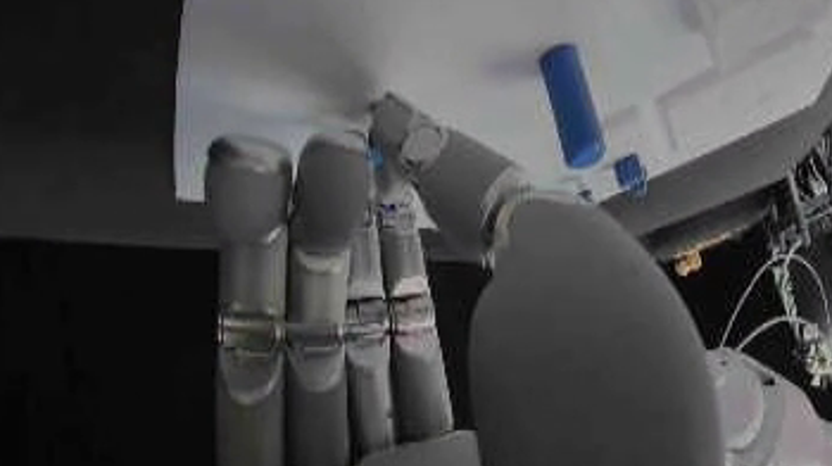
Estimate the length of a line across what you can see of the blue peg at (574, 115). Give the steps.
Actual size ≈ 4.1 cm
Edges: (556, 47), (589, 166)
Size in pixels = sqrt((589 - 556)^2 + (166 - 47)^2) = 123 px
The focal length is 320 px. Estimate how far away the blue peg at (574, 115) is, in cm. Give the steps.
Depth = focal length * actual size / size in pixels = 320 * 4.1 / 123 = 10.7 cm
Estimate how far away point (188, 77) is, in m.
0.088
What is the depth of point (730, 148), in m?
0.267
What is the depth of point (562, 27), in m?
0.115
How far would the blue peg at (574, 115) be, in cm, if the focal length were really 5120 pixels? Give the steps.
Depth = focal length * actual size / size in pixels = 5120 * 4.1 / 123 = 170.7 cm
